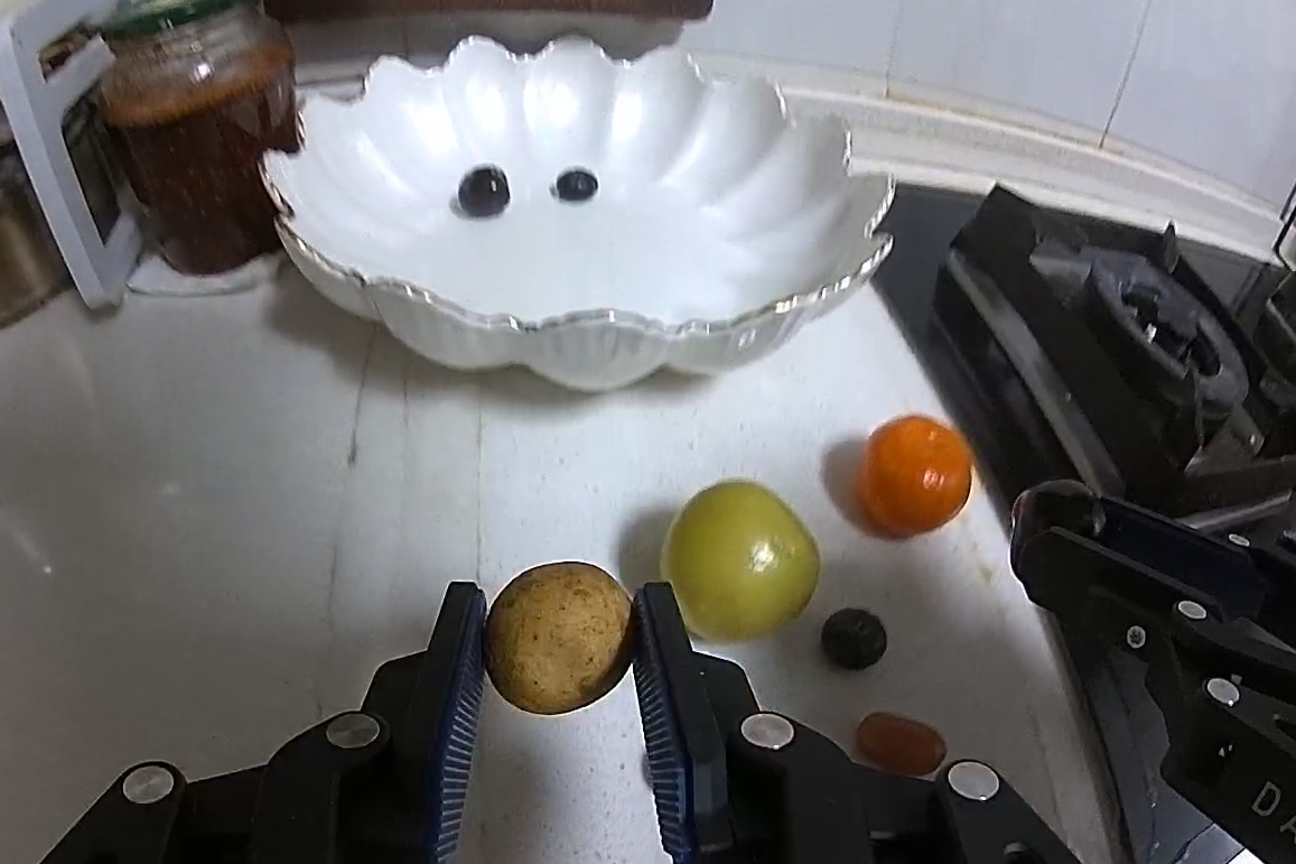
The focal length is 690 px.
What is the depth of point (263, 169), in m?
0.258
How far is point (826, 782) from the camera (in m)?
0.064
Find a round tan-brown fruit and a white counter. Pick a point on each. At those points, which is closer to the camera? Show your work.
Round tan-brown fruit: at (559, 652), depth: about 10.6 cm
White counter: at (119, 585), depth: about 20.9 cm
Depths: 10.6 < 20.9
Closer: round tan-brown fruit
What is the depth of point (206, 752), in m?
0.174
